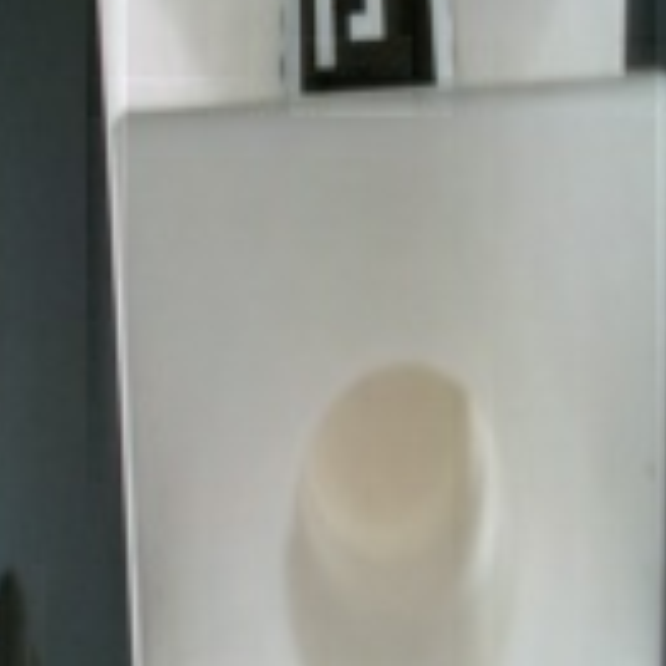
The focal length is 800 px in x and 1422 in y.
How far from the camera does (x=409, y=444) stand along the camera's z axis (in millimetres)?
105

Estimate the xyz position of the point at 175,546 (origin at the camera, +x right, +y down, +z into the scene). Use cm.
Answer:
(-1.7, 1.3, 8.8)

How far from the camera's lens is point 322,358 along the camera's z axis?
0.280 ft

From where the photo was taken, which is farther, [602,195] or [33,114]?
[33,114]

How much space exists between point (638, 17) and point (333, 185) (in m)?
0.083

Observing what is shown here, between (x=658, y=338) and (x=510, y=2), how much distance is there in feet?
0.199

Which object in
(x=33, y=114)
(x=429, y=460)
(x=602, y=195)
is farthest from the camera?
(x=33, y=114)

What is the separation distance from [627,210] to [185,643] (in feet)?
0.177

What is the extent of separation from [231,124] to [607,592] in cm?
5.0

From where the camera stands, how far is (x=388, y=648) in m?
0.100

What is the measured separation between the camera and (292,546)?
0.091m

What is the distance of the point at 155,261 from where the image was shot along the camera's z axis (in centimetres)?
8.4

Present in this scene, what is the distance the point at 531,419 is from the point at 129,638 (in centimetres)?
9.7

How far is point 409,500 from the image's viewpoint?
0.355ft

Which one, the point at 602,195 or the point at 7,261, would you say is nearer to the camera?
the point at 602,195

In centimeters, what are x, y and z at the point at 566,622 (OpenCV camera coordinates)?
(2.6, 1.8, 9.0)

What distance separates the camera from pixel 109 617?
157 millimetres

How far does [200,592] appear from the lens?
0.089 m

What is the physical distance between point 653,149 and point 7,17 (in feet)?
0.356

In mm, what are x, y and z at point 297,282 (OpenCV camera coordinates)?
(-4, -3, 84)

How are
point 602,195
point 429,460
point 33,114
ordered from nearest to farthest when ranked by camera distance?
point 602,195 → point 429,460 → point 33,114

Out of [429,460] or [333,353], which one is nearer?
[333,353]

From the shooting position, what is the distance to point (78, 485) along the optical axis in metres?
0.153
